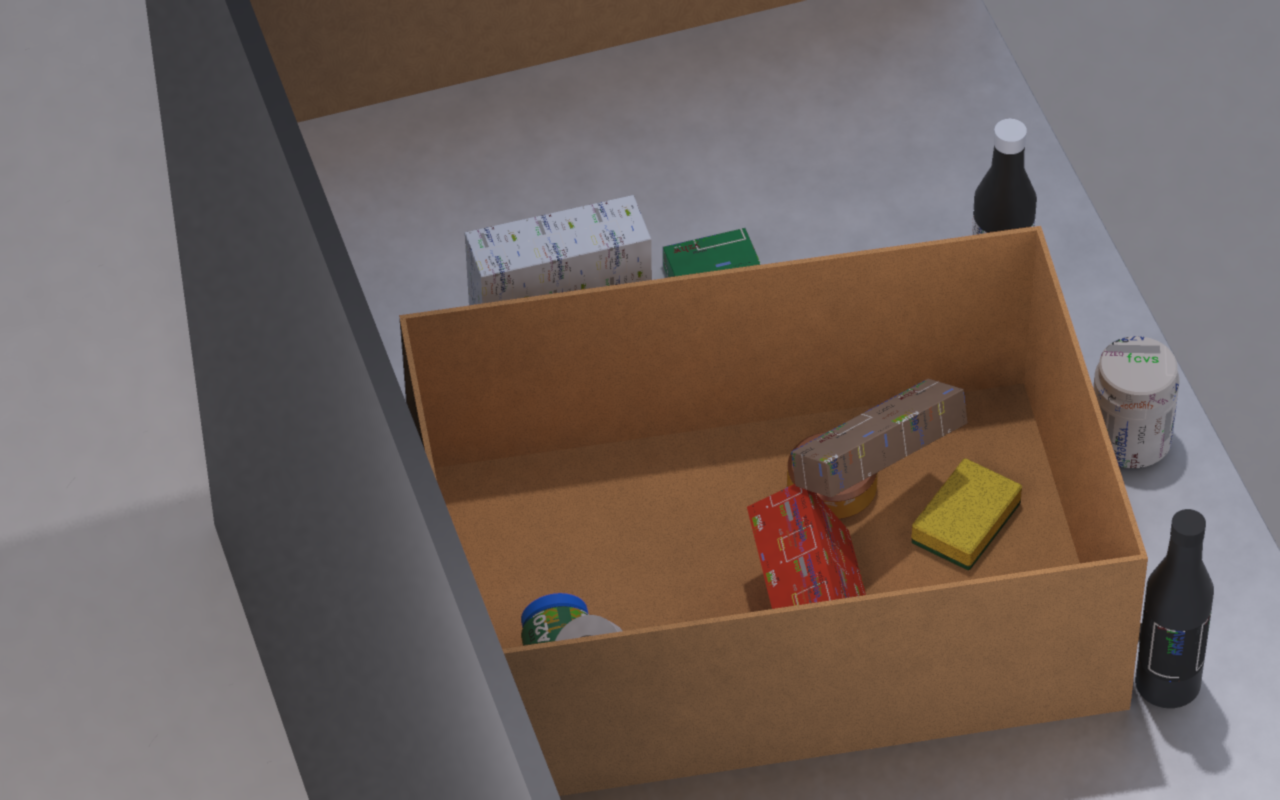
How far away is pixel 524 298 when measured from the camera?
4.101 m

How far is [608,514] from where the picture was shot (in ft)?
13.825

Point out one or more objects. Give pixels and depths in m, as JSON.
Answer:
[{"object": "jar", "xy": [1138, 398], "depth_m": 4.168}, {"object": "bottle", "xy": [1176, 618], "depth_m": 3.963}]

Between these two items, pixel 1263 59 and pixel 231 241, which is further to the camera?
pixel 1263 59

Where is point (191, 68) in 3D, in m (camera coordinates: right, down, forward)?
(-0.416, -0.308, 4.165)

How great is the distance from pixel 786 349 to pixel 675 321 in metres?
0.122

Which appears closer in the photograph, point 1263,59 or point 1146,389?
point 1146,389

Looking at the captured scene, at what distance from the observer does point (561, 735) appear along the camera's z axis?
3.940 metres

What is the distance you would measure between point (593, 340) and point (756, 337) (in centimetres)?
15.7

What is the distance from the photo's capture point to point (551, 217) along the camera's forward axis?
419.1 cm

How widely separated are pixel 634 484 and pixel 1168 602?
0.558 meters

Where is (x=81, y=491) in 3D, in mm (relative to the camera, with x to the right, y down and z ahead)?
(-628, 103, 5045)

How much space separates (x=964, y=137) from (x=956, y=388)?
1.513 ft

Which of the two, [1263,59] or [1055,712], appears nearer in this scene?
[1055,712]

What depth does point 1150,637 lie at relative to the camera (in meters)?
4.003

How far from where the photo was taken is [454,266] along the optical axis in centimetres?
442.4

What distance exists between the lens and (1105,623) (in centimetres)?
395.7

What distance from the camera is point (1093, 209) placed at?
4465 millimetres
